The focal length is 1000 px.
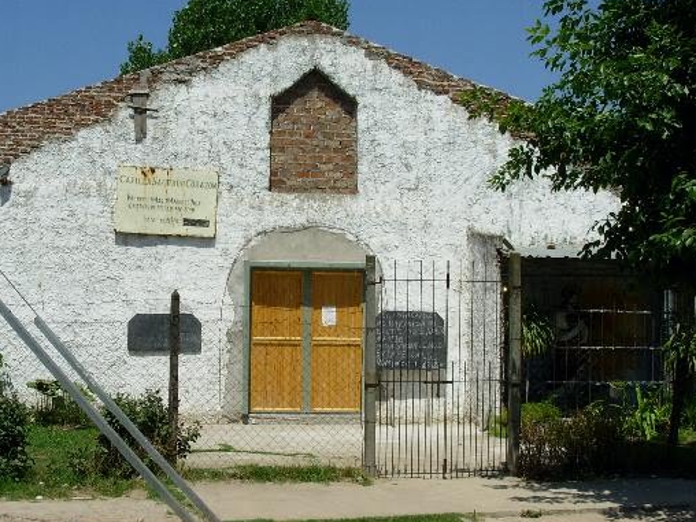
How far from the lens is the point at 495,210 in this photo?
14.9 m

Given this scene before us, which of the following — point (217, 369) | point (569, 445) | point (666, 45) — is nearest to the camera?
point (666, 45)

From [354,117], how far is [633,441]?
628cm

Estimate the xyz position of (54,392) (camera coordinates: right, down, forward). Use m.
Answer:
(-3.96, 1.77, 13.34)

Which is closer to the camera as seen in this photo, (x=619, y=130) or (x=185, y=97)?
(x=619, y=130)

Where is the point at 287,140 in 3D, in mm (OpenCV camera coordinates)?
(-882, -1741, 14517)

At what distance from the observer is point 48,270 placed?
45.0 feet

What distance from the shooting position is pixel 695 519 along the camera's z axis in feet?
28.3

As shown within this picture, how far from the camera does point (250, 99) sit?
1438 cm

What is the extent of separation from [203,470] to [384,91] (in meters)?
7.12

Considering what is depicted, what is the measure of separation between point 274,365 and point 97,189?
350 cm

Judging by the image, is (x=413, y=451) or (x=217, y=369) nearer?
(x=413, y=451)

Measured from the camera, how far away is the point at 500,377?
13.9 meters

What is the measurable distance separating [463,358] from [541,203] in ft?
8.55

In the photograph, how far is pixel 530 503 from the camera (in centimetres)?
893

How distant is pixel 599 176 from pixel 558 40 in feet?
4.45

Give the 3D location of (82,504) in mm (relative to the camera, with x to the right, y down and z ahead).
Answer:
(-2237, 2059, 8350)

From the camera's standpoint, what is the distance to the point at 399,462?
10.9 meters

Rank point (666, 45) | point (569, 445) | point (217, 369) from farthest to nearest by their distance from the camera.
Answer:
point (217, 369)
point (569, 445)
point (666, 45)

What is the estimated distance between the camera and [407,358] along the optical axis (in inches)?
542

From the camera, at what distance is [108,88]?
14.0 m

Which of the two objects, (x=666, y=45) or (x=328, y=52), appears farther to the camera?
(x=328, y=52)

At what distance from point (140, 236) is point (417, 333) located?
162 inches
